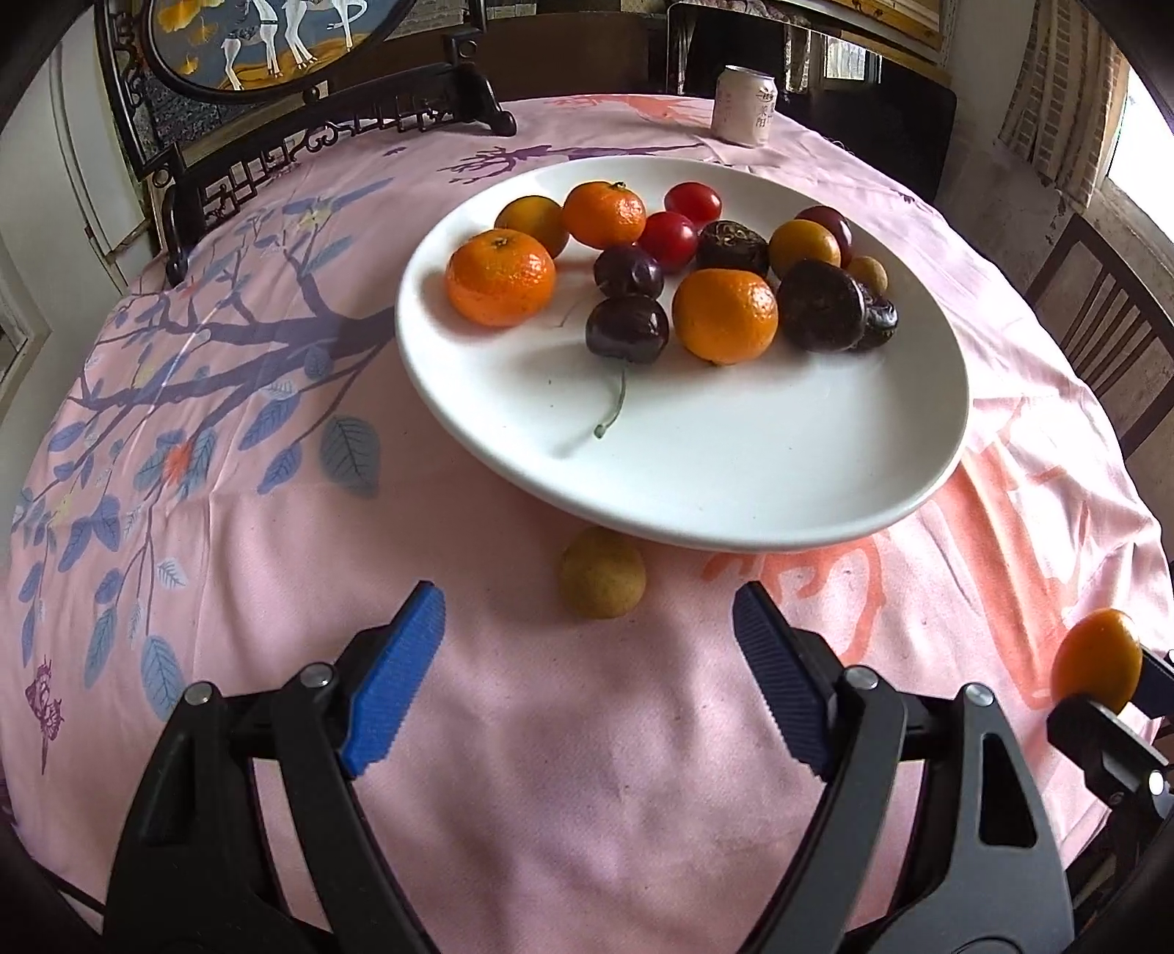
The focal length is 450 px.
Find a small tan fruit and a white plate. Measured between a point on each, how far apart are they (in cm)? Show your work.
Small tan fruit: at (602, 573), depth: about 11.5 cm
White plate: at (734, 483), depth: about 14.3 cm
Gap across the image: about 4.9 cm
Depth gap = 14.3 - 11.5 = 2.8 cm
Total distance = sqrt(gap across the image^2 + depth gap^2) = sqrt(4.9^2 + 2.8^2) = 5.6 cm
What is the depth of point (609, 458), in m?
0.147
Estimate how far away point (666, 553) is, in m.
0.138
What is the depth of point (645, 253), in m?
0.177
